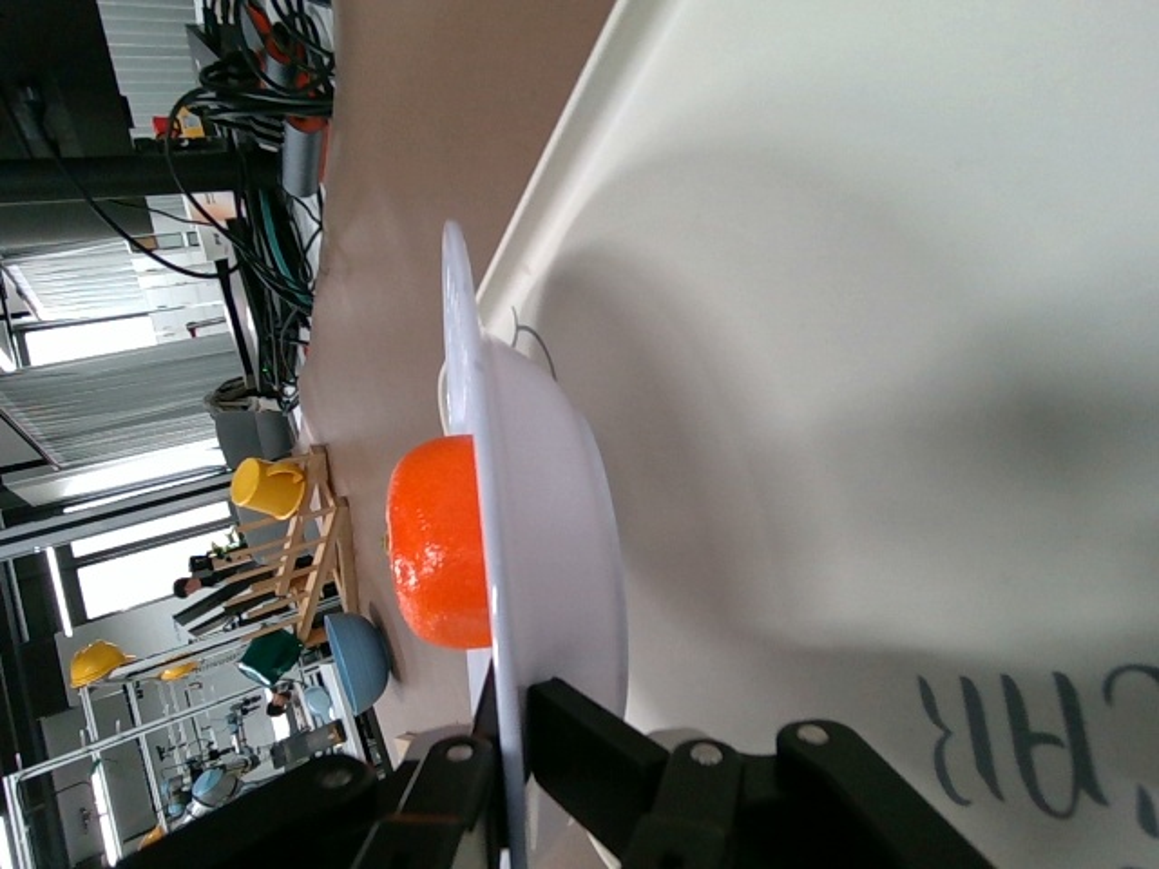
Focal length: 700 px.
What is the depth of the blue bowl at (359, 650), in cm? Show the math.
True span ≈ 11.2 cm
Opposite edges: (349, 614), (374, 701)
Span in pixels = √((374 − 349)² + (701 − 614)²) = 91 px
Distance from the camera = focal length × true span / span in pixels = 700 × 11.2 / 91 = 86.2 cm
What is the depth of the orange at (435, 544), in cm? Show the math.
True span ≈ 5.9 cm
Opposite edges: (426, 442), (444, 646)
Span in pixels = √((444 − 426)² + (646 − 442)²) = 205 px
Distance from the camera = focal length × true span / span in pixels = 700 × 5.9 / 205 = 20.1 cm
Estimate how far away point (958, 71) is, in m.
0.121
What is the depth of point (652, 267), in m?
0.212
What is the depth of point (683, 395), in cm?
21.4
